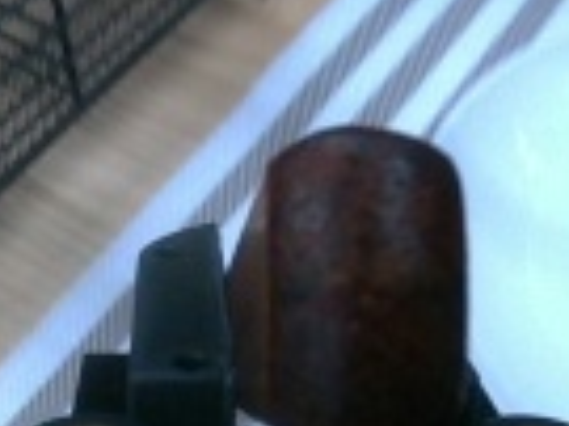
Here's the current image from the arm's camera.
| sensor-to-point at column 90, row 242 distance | 28 centimetres |
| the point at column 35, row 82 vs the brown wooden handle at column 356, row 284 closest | The brown wooden handle at column 356, row 284 |
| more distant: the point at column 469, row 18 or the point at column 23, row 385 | The point at column 469, row 18 |
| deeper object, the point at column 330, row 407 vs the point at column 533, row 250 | The point at column 533, row 250 |
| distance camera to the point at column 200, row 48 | 34 centimetres |
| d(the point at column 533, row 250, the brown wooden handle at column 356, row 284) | 21 centimetres |
